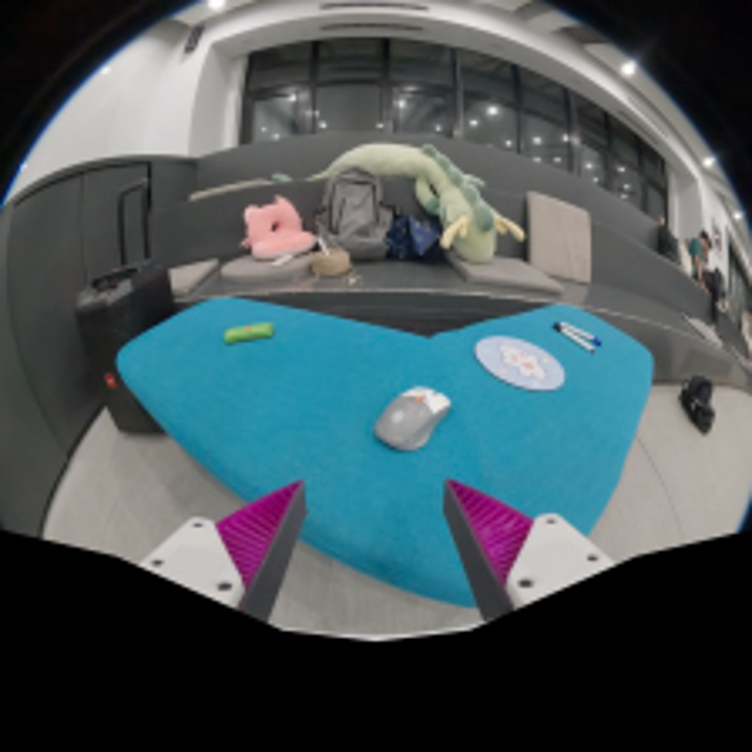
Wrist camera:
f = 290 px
The breadth of the mouse at pixel [411, 417] is about 62 millimetres.
